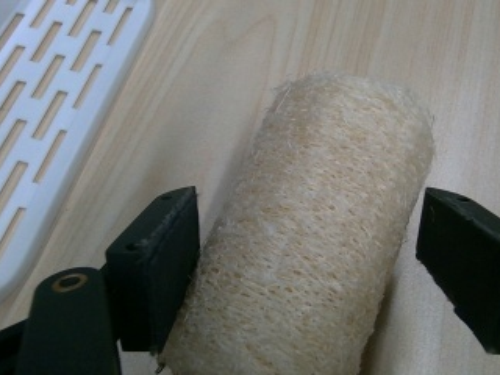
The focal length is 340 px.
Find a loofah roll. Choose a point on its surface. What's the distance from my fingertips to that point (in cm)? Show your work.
Where the fingertips would meet: pixel (308, 210), depth: about 11.4 cm
Loofah roll: pixel (316, 235), depth: about 7.1 cm
Ahead = object depth - fingertip depth = 7.1 - 11.4 = -4.3 cm
Right of the fingertips: about -0.2 cm
Down from the fingertips: about 0.3 cm
Straight-line distance = sqrt(ahead^2 + right^2 + down^2) = sqrt((-4.3)^2 + (-0.2)^2 + 0.3^2) = 4.3 cm
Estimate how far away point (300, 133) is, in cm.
8.1
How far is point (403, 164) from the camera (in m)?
0.08
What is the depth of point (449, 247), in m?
0.08
